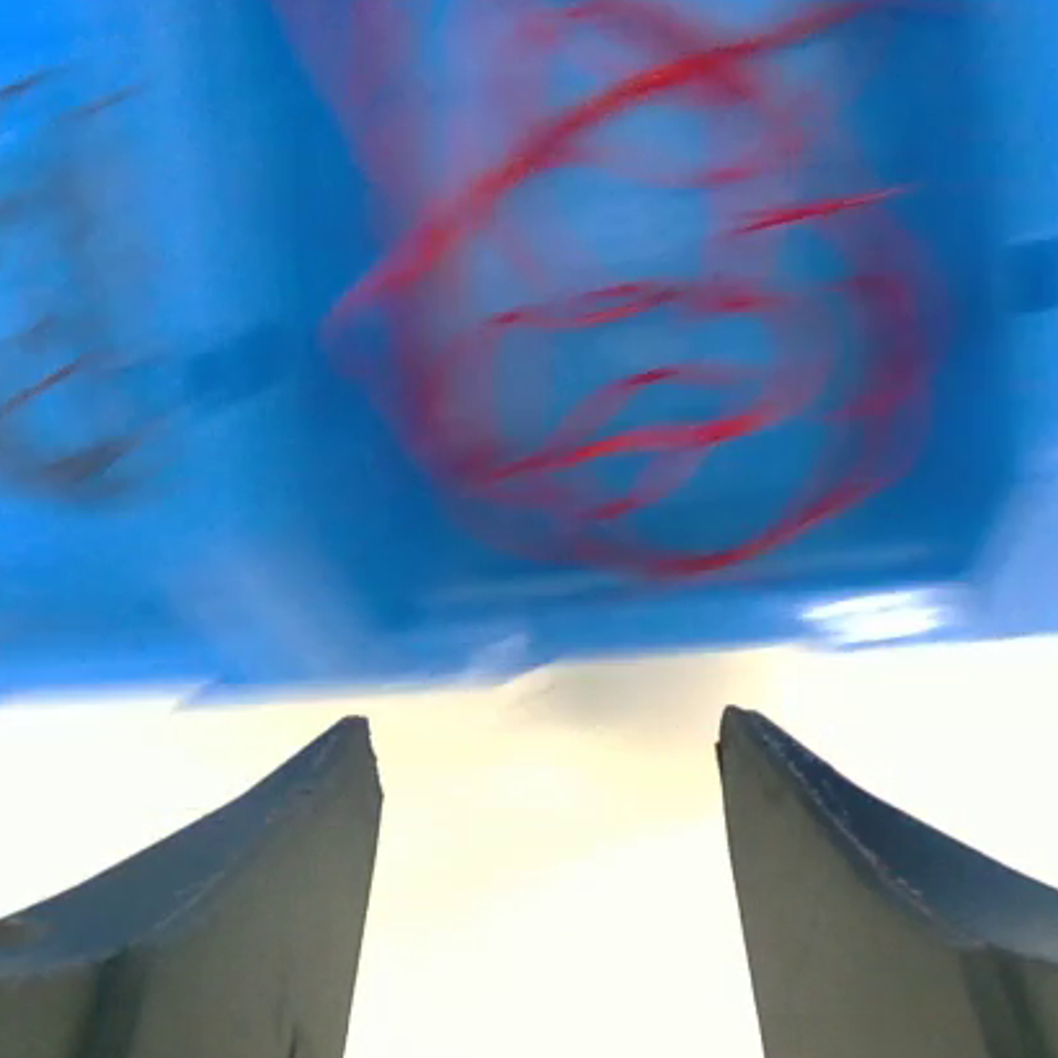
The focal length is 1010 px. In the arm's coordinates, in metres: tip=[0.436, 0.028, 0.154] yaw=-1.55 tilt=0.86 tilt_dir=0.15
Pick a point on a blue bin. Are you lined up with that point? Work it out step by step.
Blue bin: pixel (272, 548)
Spot straight below the gripper: (628, 663)
Error right in the image ≈ -0.062 m
Error up in the image ≈ 0.029 m
Image right, in the arm's axes = (cos(yaw), sin(yaw)) = (cos(-1.55), sin(-1.55)) = (0.021, -1.000)
Image up, in the arm's axes = (-sin(yaw), cos(yaw)) = (1.000, 0.021)
Move = error right × image right + error up × image up = -0.062 × (0.021, -1.000) + 0.029 × (1.000, 0.021) = (0.028, 0.063) m
Target = tip + move = (0.436, 0.028) + (0.028, 0.063) = (0.464, 0.091) m
Distance to move = √(0.028² + 0.063²) = 0.069 m
Lined up (within 0.02 m)? 0.069 ≥ 0.02, so no
